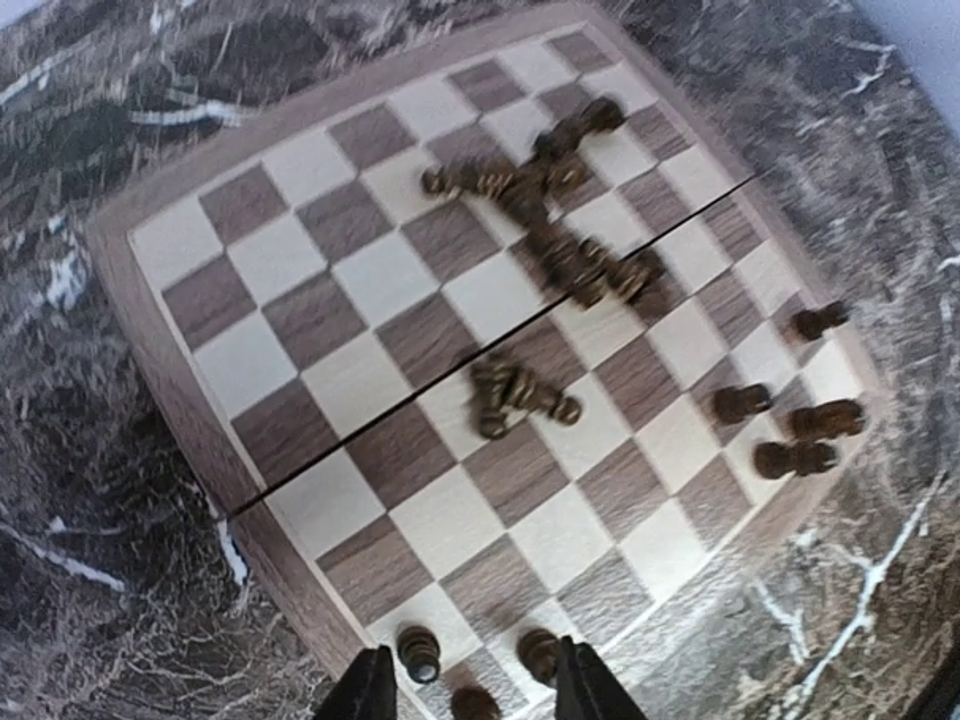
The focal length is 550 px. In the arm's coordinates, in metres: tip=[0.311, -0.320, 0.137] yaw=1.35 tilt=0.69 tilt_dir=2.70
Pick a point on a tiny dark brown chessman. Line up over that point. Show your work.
Tiny dark brown chessman: at (837, 418)
Where the gripper would land: (428, 600)
Gap right in the picture ≈ 0.164 m
Gap up in the picture ≈ 0.059 m
Picture right, in the arm's axes = (cos(yaw), sin(yaw)) = (cos(1.35), sin(1.35)) = (0.219, 0.976)
Picture up, in the arm's axes = (-sin(yaw), cos(yaw)) = (-0.976, 0.219)
Move = gap right * picture right + gap up * picture up = 0.164 * (0.219, 0.976) + 0.059 * (-0.976, 0.219) = (-0.022, 0.173) m
Goal = tip + move = (0.311, -0.320) + (-0.022, 0.173) = (0.289, -0.147) m
Length of the move = sqrt((-0.022)^2 + 0.173^2) = 0.174 m
Lined up before the move (within 0.02 m)? 0.174 >= 0.02, so no
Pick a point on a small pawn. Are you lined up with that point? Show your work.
Small pawn: at (813, 323)
Where the gripper would land: (428, 600)
Gap right in the picture ≈ 0.176 m
Gap up in the picture ≈ 0.107 m
Picture right, in the arm's axes = (cos(yaw), sin(yaw)) = (cos(1.35), sin(1.35)) = (0.219, 0.976)
Picture up, in the arm's axes = (-sin(yaw), cos(yaw)) = (-0.976, 0.219)
Move = gap right * picture right + gap up * picture up = 0.176 * (0.219, 0.976) + 0.107 * (-0.976, 0.219) = (-0.066, 0.195) m
Goal = tip + move = (0.311, -0.320) + (-0.066, 0.195) = (0.245, -0.125) m
Length of the move = sqrt((-0.066)^2 + 0.195^2) = 0.206 m
Lined up (within 0.02 m)? 0.206 >= 0.02, so no
